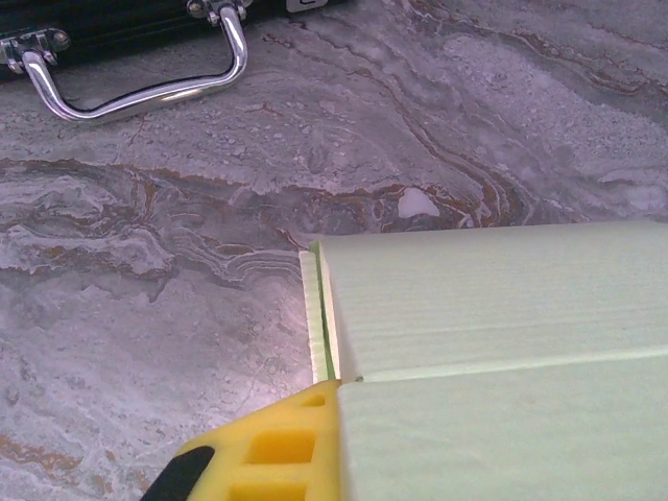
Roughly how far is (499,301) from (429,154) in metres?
0.152

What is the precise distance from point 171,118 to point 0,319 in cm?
12.3

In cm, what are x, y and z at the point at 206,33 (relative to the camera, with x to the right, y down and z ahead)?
(-7.8, -12.7, 23.8)

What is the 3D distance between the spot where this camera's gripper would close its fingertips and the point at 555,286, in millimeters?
56

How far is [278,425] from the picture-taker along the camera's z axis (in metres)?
0.071

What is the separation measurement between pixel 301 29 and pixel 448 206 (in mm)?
144

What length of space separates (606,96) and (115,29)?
0.939 feet

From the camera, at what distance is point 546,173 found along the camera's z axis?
22.7 cm

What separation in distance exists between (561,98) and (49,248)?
0.958ft

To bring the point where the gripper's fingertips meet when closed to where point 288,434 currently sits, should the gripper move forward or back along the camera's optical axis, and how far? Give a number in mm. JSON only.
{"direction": "back", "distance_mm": 23}

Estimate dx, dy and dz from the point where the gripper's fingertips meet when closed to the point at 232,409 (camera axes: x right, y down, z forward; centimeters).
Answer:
(-4.5, 3.0, 7.5)

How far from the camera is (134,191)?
0.201 m

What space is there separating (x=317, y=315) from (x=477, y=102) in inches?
6.31

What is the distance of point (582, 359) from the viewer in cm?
6.5

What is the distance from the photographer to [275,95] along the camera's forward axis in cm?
23.1

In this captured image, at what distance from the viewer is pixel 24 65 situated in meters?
0.189

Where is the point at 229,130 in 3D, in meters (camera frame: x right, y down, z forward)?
(-0.059, -0.064, 0.219)

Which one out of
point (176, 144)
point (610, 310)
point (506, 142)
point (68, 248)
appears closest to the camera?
point (610, 310)

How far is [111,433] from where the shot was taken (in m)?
0.161

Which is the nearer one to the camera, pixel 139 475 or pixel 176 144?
pixel 139 475

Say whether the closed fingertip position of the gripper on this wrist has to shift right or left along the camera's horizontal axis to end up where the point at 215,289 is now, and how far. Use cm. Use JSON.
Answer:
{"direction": "left", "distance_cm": 5.7}

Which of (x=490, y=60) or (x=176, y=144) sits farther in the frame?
(x=490, y=60)

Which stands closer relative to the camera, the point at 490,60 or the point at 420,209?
the point at 420,209

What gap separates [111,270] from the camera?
18.5 cm

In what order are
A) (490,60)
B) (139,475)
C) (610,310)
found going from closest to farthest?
(610,310)
(139,475)
(490,60)

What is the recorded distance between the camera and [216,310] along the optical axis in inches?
7.19

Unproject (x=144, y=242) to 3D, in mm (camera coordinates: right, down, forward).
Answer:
(-91, -4, 191)
